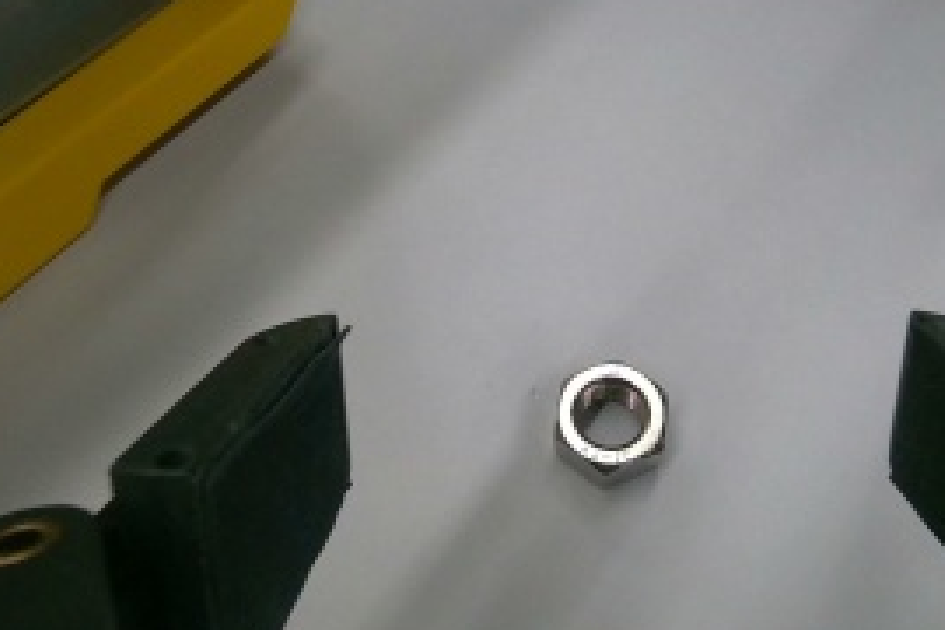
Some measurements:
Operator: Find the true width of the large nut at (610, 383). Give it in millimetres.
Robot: It's about 20 mm across.
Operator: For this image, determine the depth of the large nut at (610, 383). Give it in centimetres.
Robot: Somewhere near 15.0 cm.
